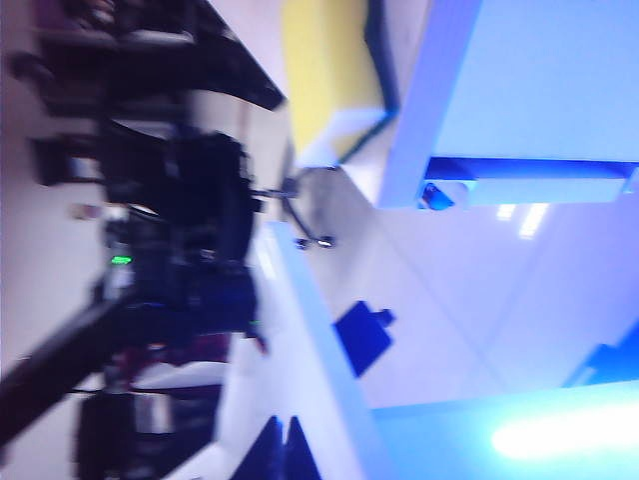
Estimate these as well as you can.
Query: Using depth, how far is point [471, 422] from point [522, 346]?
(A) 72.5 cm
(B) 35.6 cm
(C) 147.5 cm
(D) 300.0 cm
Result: (A)
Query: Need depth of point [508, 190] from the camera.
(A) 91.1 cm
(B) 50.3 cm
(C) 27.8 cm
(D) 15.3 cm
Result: (C)
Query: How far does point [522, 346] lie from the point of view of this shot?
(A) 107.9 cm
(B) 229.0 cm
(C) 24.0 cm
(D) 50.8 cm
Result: (A)
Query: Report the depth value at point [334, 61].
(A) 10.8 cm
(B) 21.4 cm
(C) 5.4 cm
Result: (B)
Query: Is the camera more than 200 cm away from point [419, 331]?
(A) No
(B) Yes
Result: (A)
